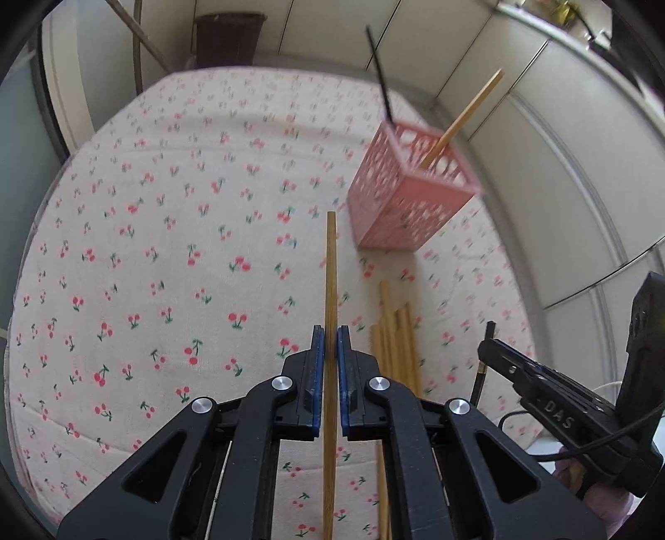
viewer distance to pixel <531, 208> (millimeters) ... 623
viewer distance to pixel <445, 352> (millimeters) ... 219
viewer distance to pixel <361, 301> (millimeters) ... 217
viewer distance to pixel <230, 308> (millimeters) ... 181
